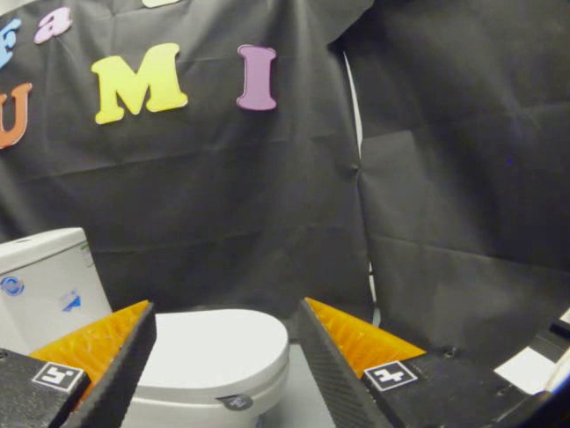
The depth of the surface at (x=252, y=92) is 100.9 centimetres.
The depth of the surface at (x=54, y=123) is 86.6 centimetres.
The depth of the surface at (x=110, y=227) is 105.7 centimetres.
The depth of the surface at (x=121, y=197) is 103.4 centimetres.
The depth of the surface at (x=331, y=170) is 106.6 centimetres.
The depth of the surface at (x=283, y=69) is 100.7 centimetres.
